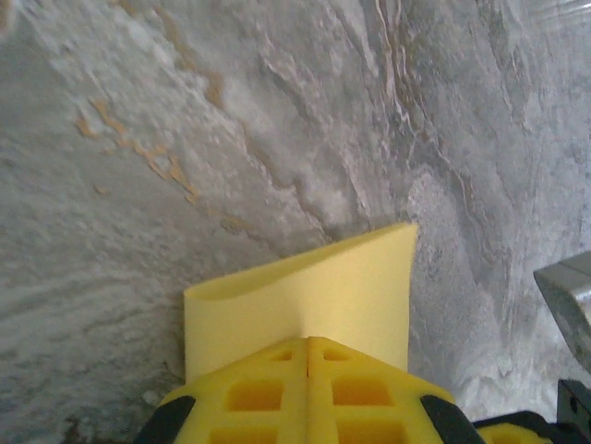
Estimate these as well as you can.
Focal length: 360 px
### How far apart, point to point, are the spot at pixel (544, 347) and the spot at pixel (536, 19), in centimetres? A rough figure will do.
32 centimetres

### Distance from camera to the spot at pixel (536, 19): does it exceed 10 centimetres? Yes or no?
yes

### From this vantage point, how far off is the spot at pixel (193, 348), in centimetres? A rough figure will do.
7 centimetres

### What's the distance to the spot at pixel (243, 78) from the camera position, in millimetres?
80 millimetres

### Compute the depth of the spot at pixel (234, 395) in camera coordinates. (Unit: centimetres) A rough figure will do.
7 centimetres

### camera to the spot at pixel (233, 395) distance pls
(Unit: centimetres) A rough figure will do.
7 centimetres

